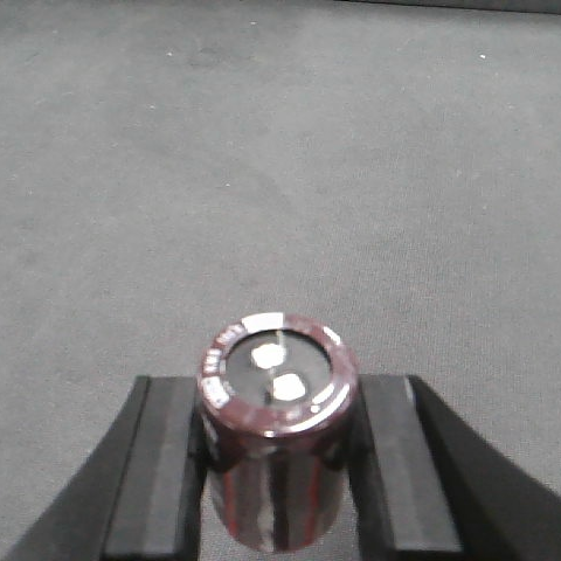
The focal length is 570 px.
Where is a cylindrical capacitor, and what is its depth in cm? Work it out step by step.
Pixel: (278, 376)
Endpoints: (207, 432), (346, 432)
Apparent span = 346 - 207 = 139 px
Actual span ~ 2.4 cm
Distance from the camera = focal length * actual span / apparent span = 570 * 2.4 / 139 = 9.8 cm
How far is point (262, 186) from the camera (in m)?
0.62
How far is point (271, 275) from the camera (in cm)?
54.3
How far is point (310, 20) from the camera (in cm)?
83.3
